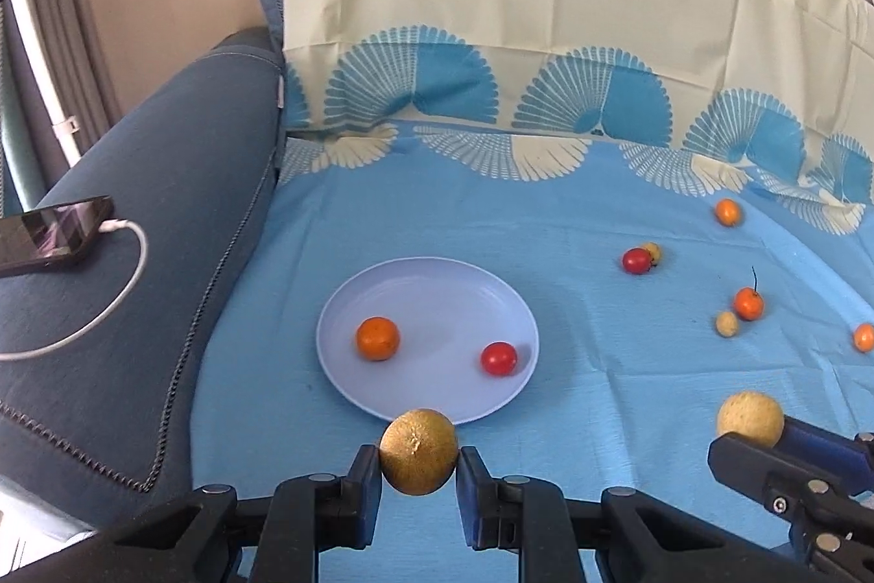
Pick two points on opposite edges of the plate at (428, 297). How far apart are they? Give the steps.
Physical span ~ 20.0 cm
Edge pixels: (315, 334), (539, 345)
Span in the image = sqrt((539 - 315)**2 + (345 - 334)**2) = 224 px
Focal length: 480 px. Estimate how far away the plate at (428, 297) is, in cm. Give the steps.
Distance from the camera = focal length * physical span / span in the image = 480 * 20.0 / 224 = 42.9 cm
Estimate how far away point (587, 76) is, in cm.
62.8
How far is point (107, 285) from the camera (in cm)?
29.7
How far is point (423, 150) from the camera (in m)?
0.67
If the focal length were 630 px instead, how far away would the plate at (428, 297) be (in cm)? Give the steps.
Distance from the camera = focal length * physical span / span in the image = 630 * 20.0 / 224 = 56.2 cm
